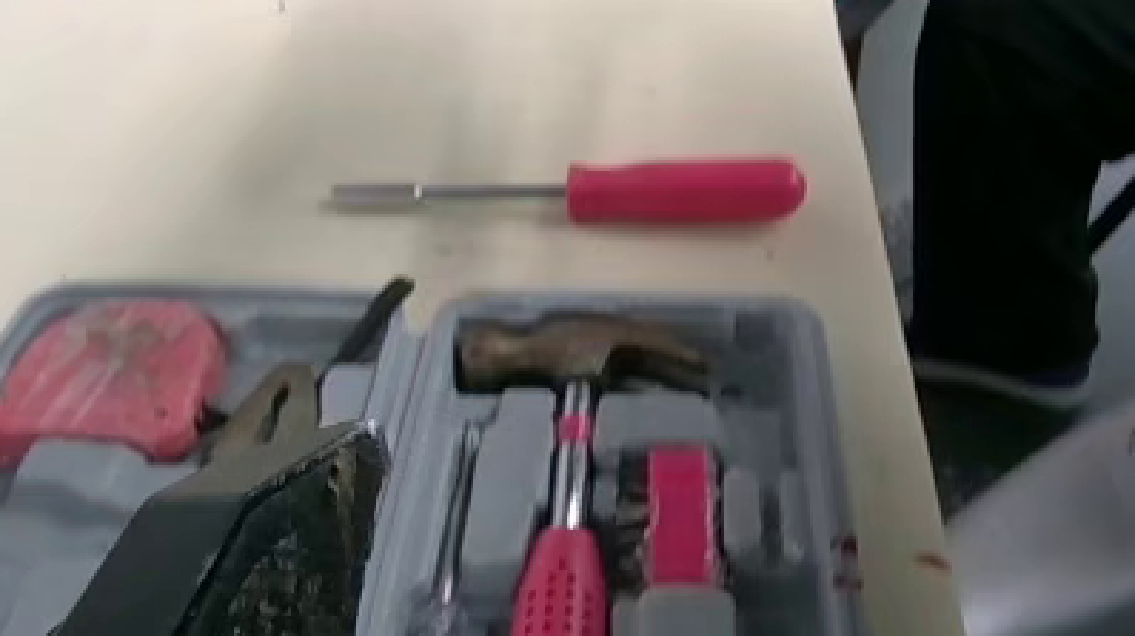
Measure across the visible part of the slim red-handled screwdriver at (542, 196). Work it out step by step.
True size ~ 16.9 cm
Endpoints: (332, 204), (805, 188)
Size in pixels = sqrt((805 - 332)**2 + (204 - 188)**2) = 473 px
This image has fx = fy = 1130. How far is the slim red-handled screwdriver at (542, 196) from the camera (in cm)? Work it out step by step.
Depth = focal length * true size / size in pixels = 1130 * 16.9 / 473 = 40.4 cm
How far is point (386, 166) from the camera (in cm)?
42.1
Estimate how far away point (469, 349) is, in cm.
32.8
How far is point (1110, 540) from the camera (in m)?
0.425
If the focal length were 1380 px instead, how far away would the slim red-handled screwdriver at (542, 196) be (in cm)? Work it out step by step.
Depth = focal length * true size / size in pixels = 1380 * 16.9 / 473 = 49.3 cm
